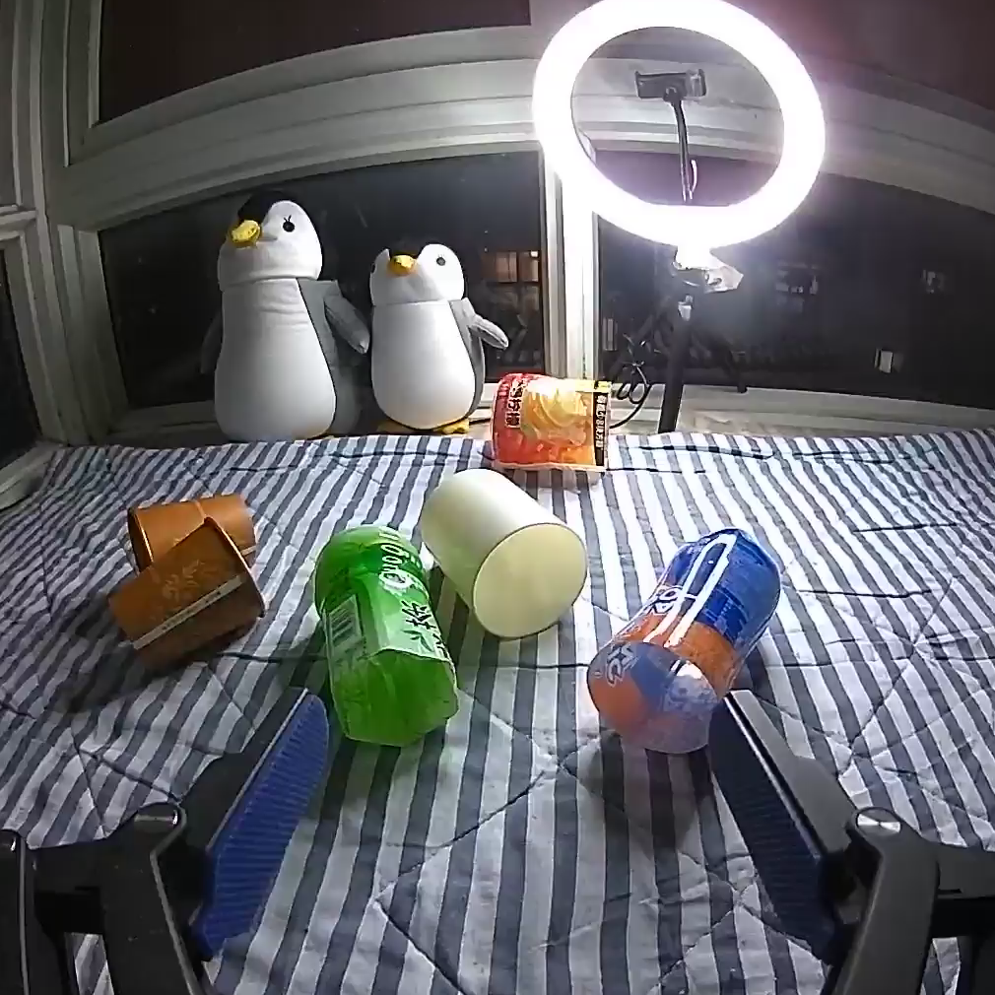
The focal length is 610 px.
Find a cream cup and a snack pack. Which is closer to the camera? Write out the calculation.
Cream cup: at (512, 557), depth: about 33.1 cm
Snack pack: at (554, 424), depth: about 50.4 cm
Comparison: 33.1 < 50.4
Answer: cream cup
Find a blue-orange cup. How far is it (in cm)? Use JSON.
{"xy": [687, 640], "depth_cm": 25.7}
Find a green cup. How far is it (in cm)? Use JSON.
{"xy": [383, 640], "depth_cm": 26.7}
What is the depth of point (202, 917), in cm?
6.0
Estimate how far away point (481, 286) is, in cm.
69.5
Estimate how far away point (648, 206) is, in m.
0.52
